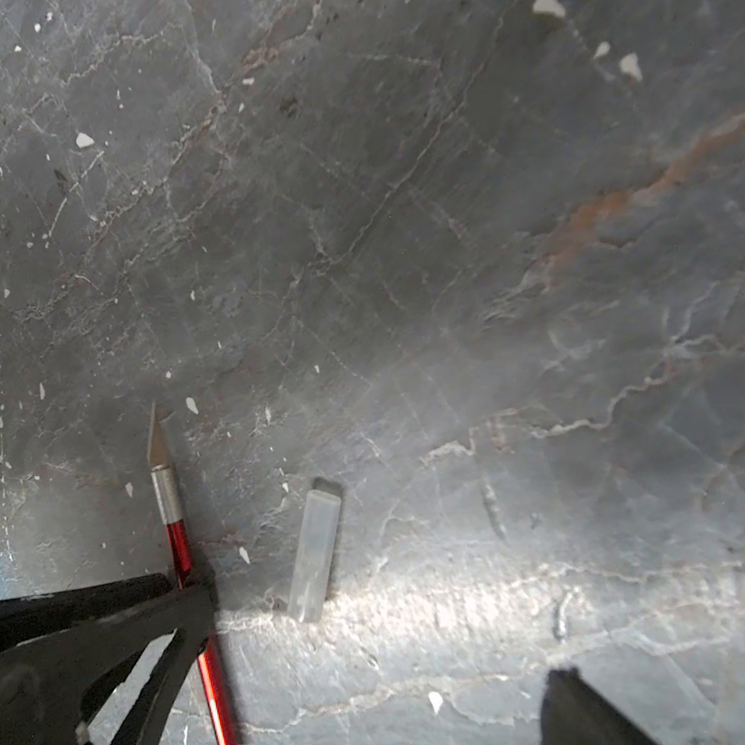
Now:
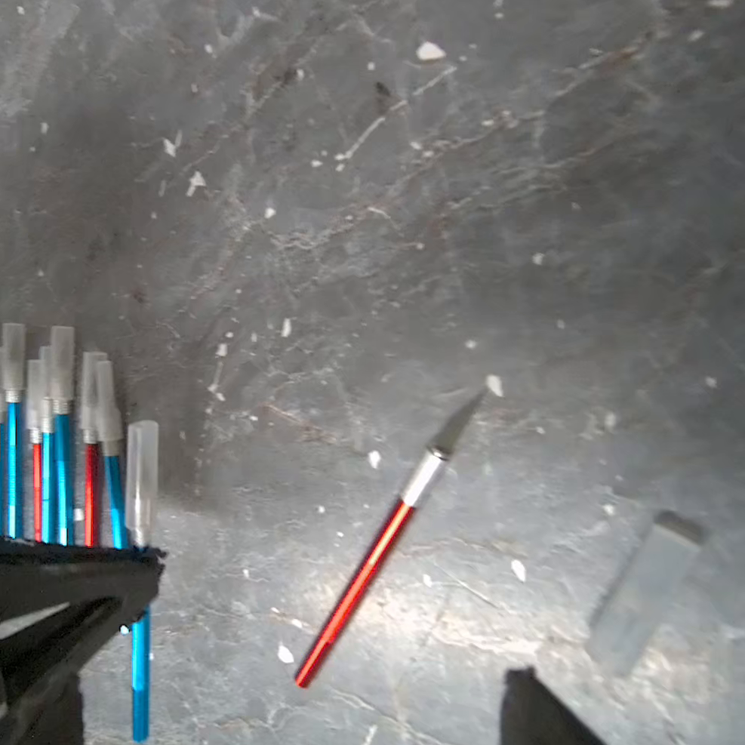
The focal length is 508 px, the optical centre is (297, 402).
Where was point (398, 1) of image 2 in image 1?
[53, 102]
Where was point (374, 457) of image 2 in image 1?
[129, 487]
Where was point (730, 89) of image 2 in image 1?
[270, 145]
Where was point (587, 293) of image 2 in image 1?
[229, 316]
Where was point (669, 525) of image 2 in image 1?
[320, 489]
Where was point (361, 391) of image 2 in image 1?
[107, 433]
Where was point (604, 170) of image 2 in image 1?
[215, 218]
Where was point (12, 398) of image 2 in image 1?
out of view
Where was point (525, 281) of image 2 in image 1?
[189, 315]
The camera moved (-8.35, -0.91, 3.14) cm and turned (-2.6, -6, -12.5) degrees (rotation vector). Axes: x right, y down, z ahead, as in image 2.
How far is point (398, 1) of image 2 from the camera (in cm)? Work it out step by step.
In image 1: (53, 102)
Lens distortion: small, but non-square pixels can throw off triangulation
Estimated depth: about 17.3 cm
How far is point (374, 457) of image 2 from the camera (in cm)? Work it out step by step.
In image 1: (129, 487)
Lens distortion: small
Corrected for the turn = (129, 487) rotated by (2.6, 6, 12.5) degrees = (175, 430)
Parallax in x = 175 - 374 = -199 px
Pixels from centre = 175 - 297 = -122 px
Depth = (focal length * move right - pixels from centre * move ahead) / parallax = (508 * (-8.35) - (-122) * 3.14) / (-199) = (-4241.8 - (-383.08)) / (-199) = -3858.72 / (-199) = 19.4 cm
